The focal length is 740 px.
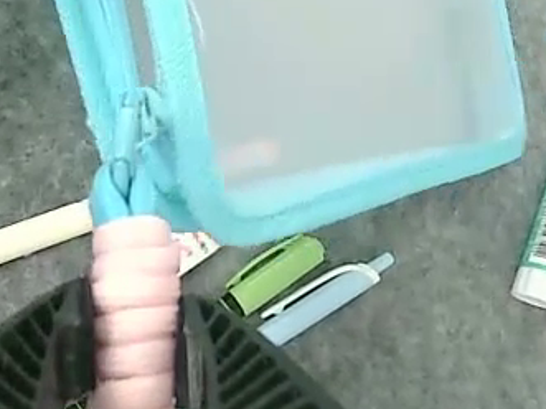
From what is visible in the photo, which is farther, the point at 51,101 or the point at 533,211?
the point at 533,211

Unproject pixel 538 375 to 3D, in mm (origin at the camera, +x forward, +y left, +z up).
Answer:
(332, -111, -72)

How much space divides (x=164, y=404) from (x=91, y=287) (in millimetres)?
24

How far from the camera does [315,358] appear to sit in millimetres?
301

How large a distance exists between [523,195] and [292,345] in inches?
4.80

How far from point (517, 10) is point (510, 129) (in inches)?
2.15

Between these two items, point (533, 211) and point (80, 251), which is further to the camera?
point (533, 211)

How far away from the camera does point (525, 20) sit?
1.123ft

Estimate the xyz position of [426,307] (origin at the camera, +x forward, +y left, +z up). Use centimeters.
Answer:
(31.8, -6.3, -4.3)

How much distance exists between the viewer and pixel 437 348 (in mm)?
317

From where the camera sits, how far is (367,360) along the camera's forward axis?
307mm

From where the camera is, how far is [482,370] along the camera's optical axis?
0.32 meters

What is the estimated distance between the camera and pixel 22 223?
265mm

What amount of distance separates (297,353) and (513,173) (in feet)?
0.41

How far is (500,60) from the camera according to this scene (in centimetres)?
33.5

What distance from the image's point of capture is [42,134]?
0.897 feet

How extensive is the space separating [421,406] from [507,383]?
0.04 meters

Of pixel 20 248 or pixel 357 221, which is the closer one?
pixel 20 248

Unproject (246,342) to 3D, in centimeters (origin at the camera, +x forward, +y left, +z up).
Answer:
(11.5, 0.4, -2.1)

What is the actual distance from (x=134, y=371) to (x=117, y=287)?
15mm

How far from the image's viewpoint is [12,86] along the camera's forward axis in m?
0.27
